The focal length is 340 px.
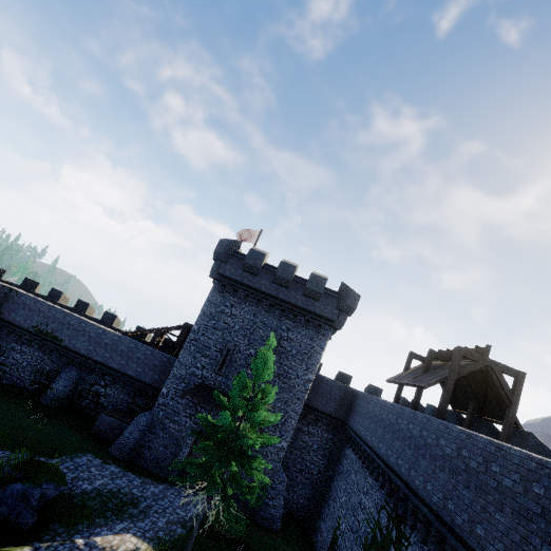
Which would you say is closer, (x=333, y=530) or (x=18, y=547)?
(x=18, y=547)

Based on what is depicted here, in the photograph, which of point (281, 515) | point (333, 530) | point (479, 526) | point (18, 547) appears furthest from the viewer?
point (281, 515)

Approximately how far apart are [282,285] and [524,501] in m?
19.7

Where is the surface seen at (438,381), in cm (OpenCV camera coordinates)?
(716, 470, 1424)

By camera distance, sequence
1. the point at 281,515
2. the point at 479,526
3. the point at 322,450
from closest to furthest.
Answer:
the point at 479,526
the point at 281,515
the point at 322,450

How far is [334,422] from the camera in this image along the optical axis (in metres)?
26.3

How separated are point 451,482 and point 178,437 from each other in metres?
19.3

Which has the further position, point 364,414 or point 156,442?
point 156,442

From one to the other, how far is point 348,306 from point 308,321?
322 centimetres

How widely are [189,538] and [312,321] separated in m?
14.9

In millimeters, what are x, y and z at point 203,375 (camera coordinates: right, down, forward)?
(-5203, 7419, 24849)

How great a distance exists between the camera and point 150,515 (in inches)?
703

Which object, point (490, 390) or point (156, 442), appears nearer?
point (490, 390)

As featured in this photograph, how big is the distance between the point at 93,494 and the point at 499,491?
62.5ft

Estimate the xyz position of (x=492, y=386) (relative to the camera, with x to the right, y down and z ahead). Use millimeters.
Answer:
(9836, 5104, 14584)

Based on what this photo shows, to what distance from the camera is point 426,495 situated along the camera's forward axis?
10.6m

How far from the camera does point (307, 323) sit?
25397 mm

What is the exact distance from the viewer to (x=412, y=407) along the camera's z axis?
16670 mm

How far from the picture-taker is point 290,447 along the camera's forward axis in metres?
26.0

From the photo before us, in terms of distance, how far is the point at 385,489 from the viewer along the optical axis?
15.0m

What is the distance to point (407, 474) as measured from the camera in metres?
12.4

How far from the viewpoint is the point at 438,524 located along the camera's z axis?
9.56 m

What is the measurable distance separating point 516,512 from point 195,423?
20.9 metres
